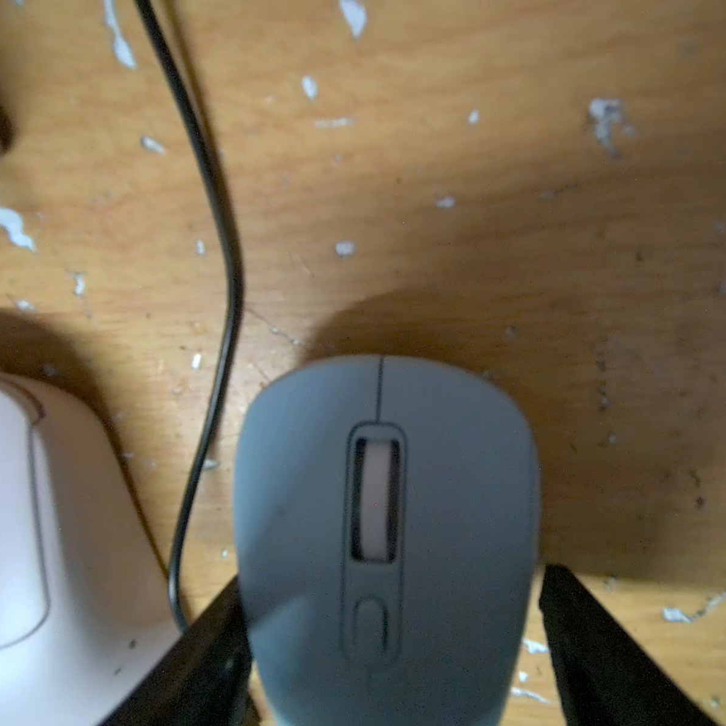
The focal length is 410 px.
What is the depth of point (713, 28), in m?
0.064
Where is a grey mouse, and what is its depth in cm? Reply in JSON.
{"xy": [389, 475], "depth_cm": 6.9}
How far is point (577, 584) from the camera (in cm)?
8.6
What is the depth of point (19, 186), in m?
0.084
